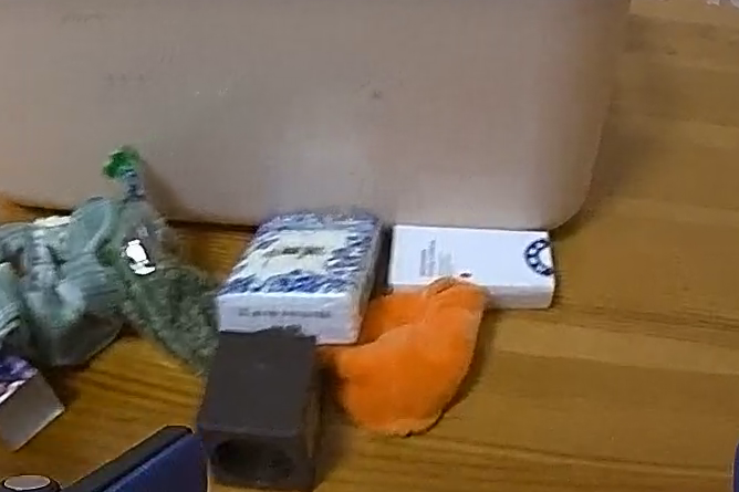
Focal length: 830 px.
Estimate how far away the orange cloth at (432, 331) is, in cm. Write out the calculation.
True size ≈ 6.0 cm
Edge pixels: (348, 415), (479, 287)
Apparent size = √((479 - 348)² + (415 - 287)²) = 183 px
Distance = focal length · true size / apparent size = 830 · 6.0 / 183 = 27.2 cm
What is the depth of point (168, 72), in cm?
26.2
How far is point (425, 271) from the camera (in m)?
0.294
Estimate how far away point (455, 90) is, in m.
0.267
